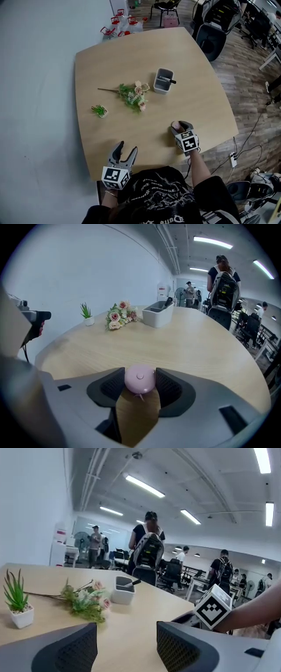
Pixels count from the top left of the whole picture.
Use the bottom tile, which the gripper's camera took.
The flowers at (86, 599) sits 278 mm from the camera.
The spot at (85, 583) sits 526 mm from the camera.
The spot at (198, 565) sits 4555 mm from the camera.
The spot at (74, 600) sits 280 mm from the camera.
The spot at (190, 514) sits 3815 mm from the camera.
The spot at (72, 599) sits 284 mm from the camera.
